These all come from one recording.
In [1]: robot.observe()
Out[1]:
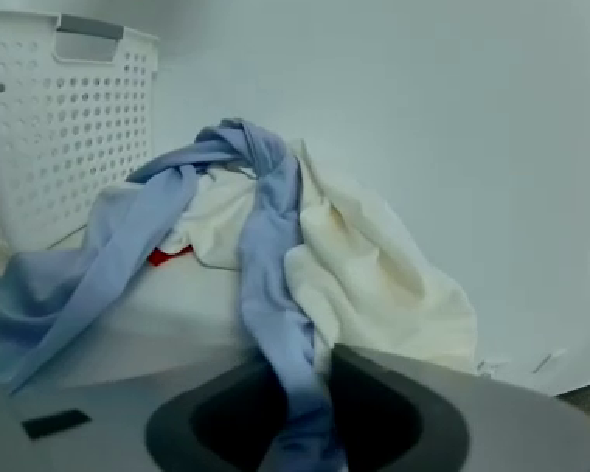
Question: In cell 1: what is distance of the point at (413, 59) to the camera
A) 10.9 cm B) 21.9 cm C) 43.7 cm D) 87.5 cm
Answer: B

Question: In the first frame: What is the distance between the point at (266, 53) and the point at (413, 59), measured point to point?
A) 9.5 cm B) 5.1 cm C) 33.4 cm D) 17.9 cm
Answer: D

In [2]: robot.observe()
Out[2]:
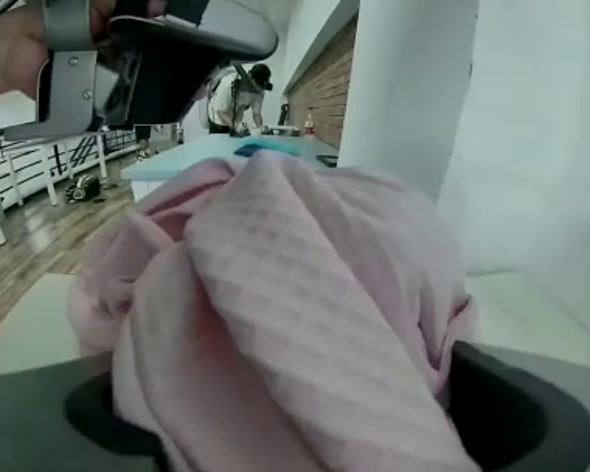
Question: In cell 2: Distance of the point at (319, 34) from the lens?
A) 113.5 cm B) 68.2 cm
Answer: A

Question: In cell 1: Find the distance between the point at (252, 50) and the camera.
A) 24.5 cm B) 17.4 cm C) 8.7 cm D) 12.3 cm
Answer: A

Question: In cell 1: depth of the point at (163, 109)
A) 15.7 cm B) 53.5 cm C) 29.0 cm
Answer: C

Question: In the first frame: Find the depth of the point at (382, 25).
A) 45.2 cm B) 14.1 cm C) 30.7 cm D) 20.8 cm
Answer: D

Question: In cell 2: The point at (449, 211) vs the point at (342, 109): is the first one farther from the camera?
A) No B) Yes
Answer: A

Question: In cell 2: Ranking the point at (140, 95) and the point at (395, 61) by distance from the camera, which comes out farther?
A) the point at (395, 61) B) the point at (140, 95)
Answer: A

